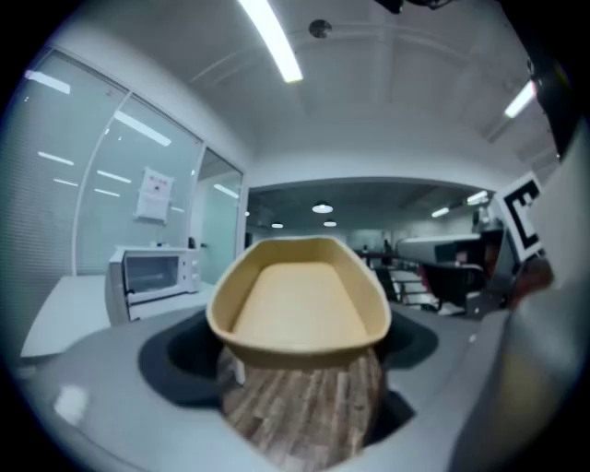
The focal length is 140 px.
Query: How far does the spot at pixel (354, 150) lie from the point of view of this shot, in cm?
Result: Depth: 187.8 cm.
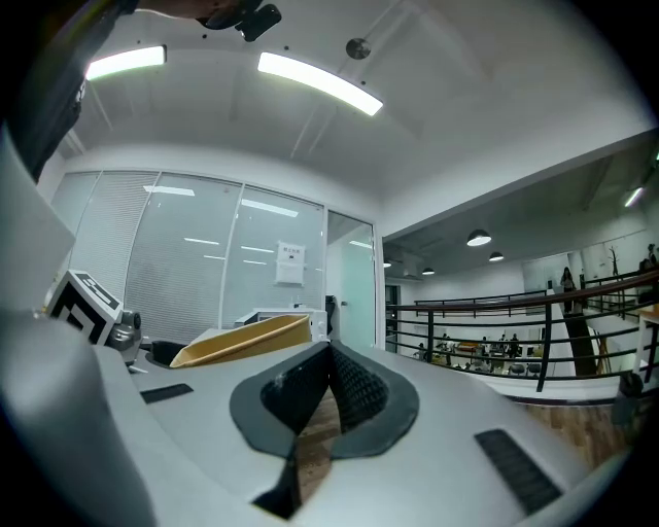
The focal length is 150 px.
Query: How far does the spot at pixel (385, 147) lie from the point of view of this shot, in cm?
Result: Depth: 225.5 cm.
